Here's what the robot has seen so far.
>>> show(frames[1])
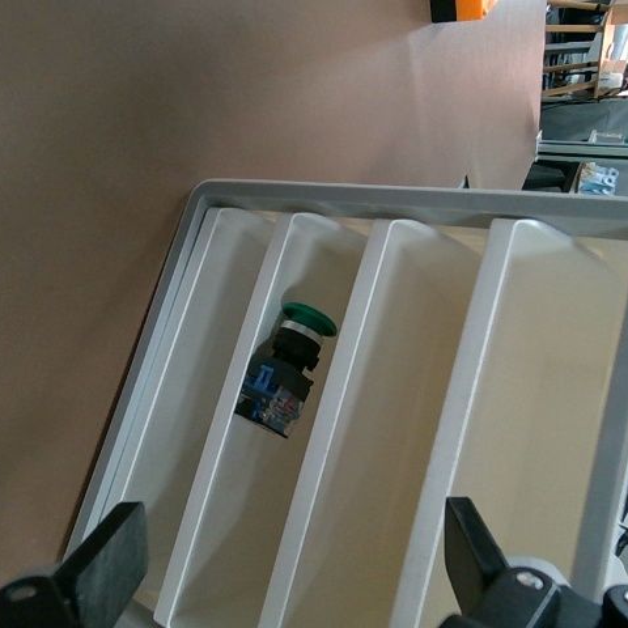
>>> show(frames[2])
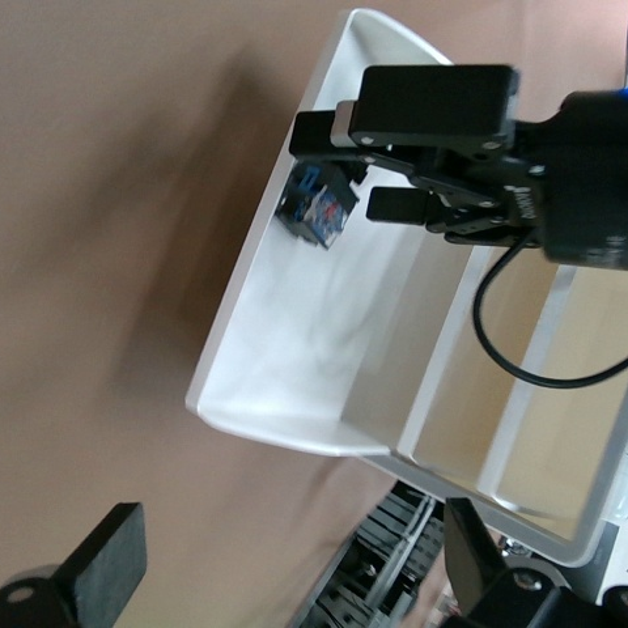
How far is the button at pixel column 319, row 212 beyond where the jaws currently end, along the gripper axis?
15.2 centimeters

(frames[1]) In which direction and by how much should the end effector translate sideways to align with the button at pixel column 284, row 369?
left: 1.7 centimeters

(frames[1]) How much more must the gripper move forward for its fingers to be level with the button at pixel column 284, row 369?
14.2 centimeters

